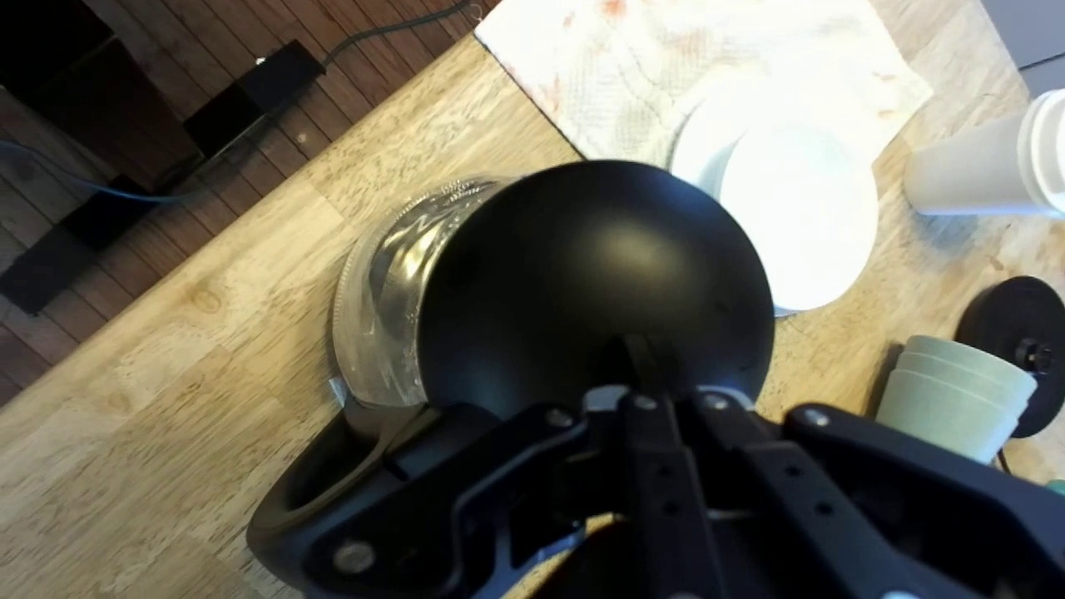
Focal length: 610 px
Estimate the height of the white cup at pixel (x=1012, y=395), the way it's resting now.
87 mm
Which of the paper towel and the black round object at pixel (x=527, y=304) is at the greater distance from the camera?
the paper towel
